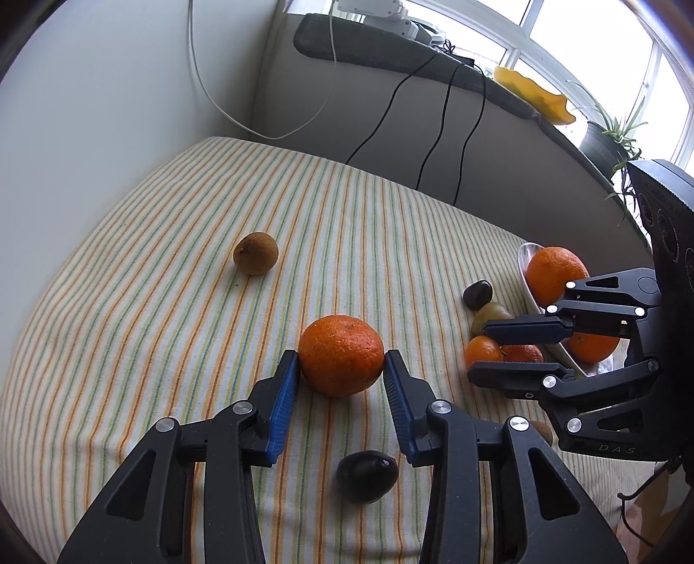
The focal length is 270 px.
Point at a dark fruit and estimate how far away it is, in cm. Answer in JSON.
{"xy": [367, 474], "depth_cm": 8.6}
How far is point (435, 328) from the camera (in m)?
0.17
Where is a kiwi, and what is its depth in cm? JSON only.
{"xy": [492, 310], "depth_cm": 16.6}
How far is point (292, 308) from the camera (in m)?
0.15
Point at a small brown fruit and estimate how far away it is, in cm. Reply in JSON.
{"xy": [256, 253], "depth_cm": 14.7}
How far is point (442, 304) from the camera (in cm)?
18.8
